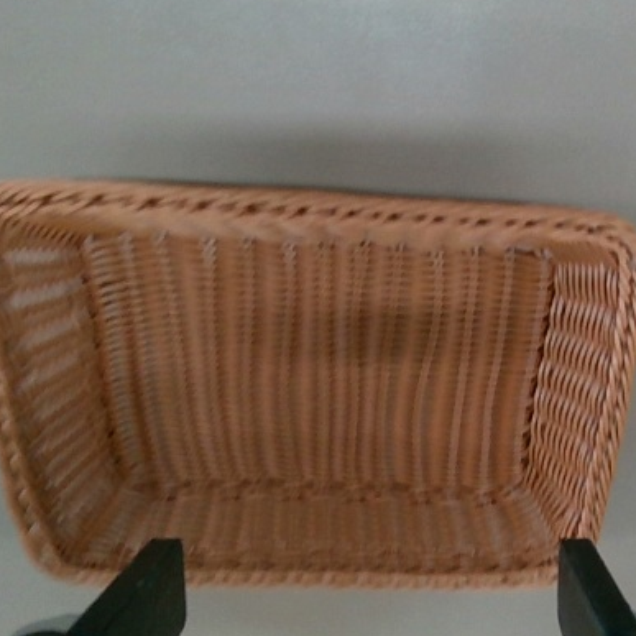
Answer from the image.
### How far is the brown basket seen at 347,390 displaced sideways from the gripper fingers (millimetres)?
Left by 31 millimetres

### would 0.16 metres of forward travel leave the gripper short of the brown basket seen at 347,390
Yes

